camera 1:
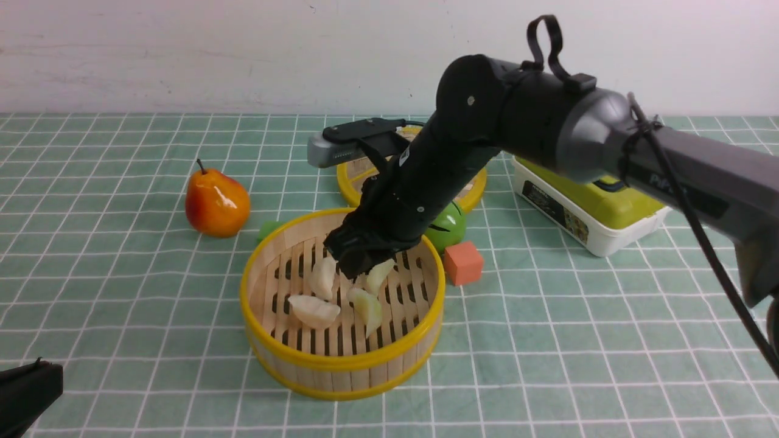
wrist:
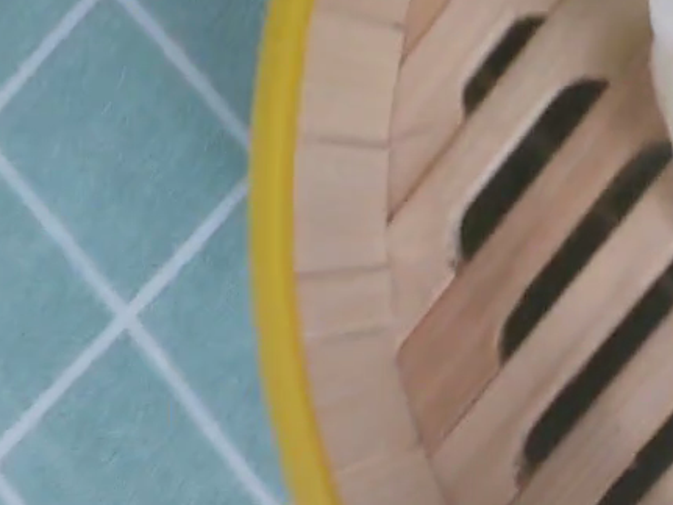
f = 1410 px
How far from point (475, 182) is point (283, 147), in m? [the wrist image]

Just about 0.041 m.

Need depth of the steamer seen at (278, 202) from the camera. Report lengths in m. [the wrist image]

I'd estimate 0.189 m.

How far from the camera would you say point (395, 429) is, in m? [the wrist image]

Close to 0.216 m.

